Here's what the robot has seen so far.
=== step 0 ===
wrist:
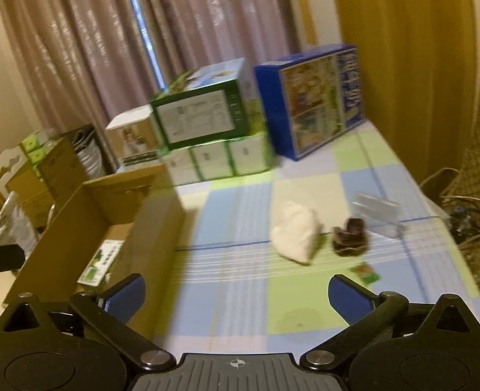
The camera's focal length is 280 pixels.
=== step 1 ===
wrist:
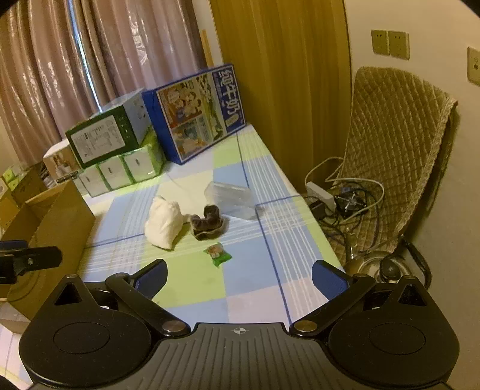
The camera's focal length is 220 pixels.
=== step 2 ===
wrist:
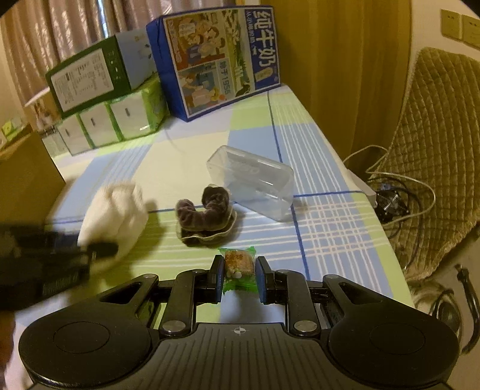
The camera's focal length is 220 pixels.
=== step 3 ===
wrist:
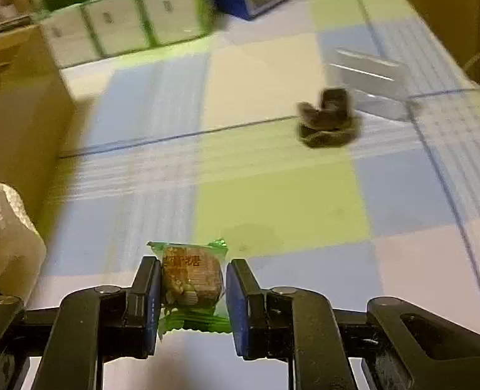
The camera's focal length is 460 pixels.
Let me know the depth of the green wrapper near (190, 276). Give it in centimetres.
The camera is 13.8 centimetres from the green wrapper near (190, 276).
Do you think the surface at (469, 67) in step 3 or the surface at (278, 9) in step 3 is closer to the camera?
Closer: the surface at (278, 9) in step 3
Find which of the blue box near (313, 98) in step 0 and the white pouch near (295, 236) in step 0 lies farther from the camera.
The blue box is further.
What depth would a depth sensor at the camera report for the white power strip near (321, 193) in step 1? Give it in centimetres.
It's 78.3 centimetres away.
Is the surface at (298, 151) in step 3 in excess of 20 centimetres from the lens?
yes
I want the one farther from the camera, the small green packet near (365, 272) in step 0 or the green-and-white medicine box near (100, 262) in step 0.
Probably the green-and-white medicine box.
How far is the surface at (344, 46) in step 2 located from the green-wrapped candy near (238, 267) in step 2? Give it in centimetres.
About 67.8 centimetres, straight-line.
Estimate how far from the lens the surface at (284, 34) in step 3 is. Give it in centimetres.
I'd say 62.2 centimetres.
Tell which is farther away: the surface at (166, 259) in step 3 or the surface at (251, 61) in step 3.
The farther one is the surface at (251, 61) in step 3.
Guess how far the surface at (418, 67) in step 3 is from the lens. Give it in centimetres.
I'd say 51.6 centimetres.
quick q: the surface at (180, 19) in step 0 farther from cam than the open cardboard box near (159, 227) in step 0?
yes
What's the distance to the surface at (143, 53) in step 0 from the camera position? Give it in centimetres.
142.5 centimetres, roughly.
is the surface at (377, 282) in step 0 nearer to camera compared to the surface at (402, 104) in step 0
yes
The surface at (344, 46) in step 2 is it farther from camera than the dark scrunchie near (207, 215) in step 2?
yes
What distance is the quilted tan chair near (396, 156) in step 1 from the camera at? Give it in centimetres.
56.3 centimetres or so.
